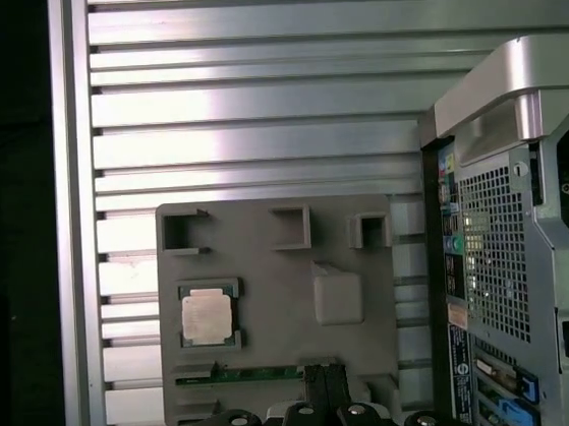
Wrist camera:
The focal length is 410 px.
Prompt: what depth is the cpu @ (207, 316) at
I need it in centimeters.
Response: The depth is 35.6 centimeters.

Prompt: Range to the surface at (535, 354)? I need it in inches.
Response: Estimated at 9.0 inches.

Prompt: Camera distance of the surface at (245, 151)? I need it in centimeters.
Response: Looks like 38.6 centimeters.

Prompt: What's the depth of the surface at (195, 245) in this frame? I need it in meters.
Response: Somewhere near 0.376 meters.

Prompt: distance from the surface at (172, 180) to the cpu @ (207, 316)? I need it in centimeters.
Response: roughly 13.1 centimeters

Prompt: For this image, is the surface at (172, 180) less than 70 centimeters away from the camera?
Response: Yep.

